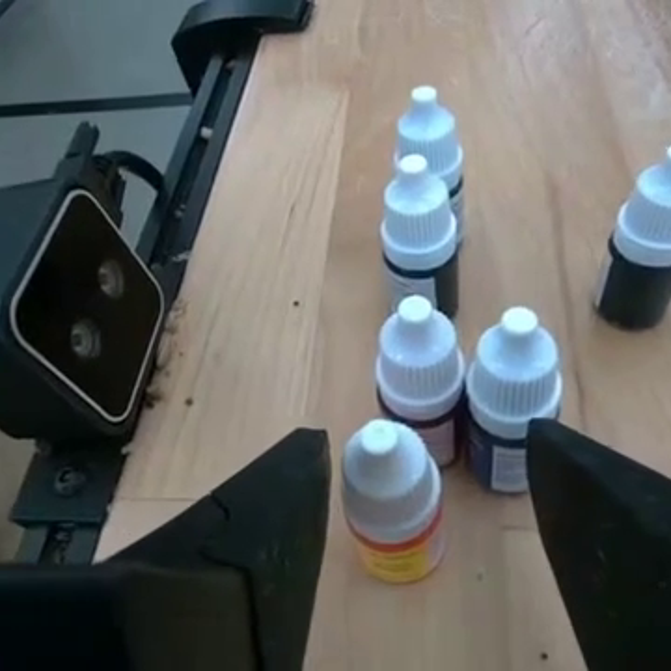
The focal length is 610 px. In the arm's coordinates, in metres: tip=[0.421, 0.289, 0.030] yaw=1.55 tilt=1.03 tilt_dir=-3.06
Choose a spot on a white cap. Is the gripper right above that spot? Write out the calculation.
White cap: at (660, 217)
Going straight down, the gripper lands at: (443, 509)
Offset right in the image ≈ 0.051 m
Offset up in the image ≈ 0.047 m
Image right, in the arm's axes = (cos(yaw), sin(yaw)) = (cos(1.55), sin(1.55)) = (0.021, 1.000)
Image up, in the arm's axes = (-sin(yaw), cos(yaw)) = (-1.000, 0.021)
Move = offset right · image right + offset up · image up = 0.051 · (0.021, 1.000) + 0.047 · (-1.000, 0.021) = (-0.046, 0.052) m
Target = tip + move = (0.421, 0.289) + (-0.046, 0.052) = (0.375, 0.341) m
Distance to move = √((-0.046)² + 0.052²) = 0.069 m
Lined up (within 0.02 m)? 0.069 ≥ 0.02, so no
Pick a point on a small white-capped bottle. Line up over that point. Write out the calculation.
Small white-capped bottle: at (420, 356)
Going straight down, the gripper lands at: (443, 509)
Offset right in the image ≈ 0.000 m
Offset up in the image ≈ 0.012 m
Image right, in the arm's axes = (cos(yaw), sin(yaw)) = (cos(1.55), sin(1.55)) = (0.021, 1.000)
Image up, in the arm's axes = (-sin(yaw), cos(yaw)) = (-1.000, 0.021)
Move = offset right · image right + offset up · image up = 0.000 · (0.021, 1.000) + 0.012 · (-1.000, 0.021) = (-0.012, 0.000) m
Target = tip + move = (0.421, 0.289) + (-0.012, 0.000) = (0.409, 0.289) m
Distance to move = √((-0.012)² + 0.000²) = 0.012 m
Already lined up (within 0.02 m)? 0.012 < 0.02, so yes
